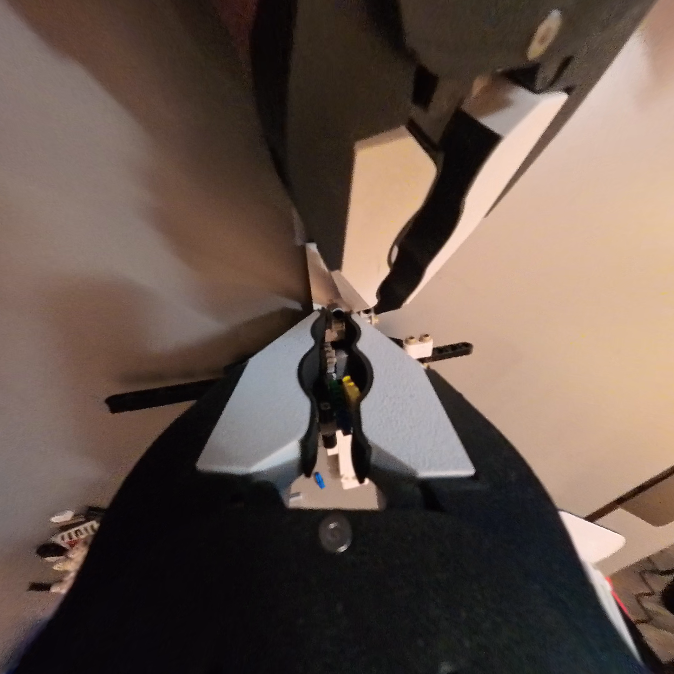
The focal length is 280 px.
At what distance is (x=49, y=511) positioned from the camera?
0.761 ft

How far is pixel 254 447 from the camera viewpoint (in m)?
0.07

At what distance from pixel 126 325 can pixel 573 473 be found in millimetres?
379

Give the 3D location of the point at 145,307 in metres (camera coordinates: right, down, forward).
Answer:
(-0.107, -0.016, 0.158)

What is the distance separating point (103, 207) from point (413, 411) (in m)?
0.16

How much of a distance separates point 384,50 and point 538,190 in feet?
0.47

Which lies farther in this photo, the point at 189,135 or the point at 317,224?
the point at 189,135

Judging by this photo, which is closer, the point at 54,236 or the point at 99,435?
the point at 54,236

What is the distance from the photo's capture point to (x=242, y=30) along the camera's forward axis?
107mm

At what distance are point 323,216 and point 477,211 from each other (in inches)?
2.46

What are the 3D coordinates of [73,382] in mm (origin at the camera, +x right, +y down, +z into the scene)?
(-165, 29, 177)

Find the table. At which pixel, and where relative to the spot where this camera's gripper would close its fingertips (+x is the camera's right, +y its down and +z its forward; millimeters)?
(547,328), offset (137, 9, 32)

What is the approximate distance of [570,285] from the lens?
171 millimetres

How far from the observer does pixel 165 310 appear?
160 millimetres

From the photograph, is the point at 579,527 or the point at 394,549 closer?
the point at 394,549

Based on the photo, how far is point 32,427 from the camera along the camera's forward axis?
19.0cm

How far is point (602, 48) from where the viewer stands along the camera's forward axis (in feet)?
0.21

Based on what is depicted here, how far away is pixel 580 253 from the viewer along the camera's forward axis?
0.16m
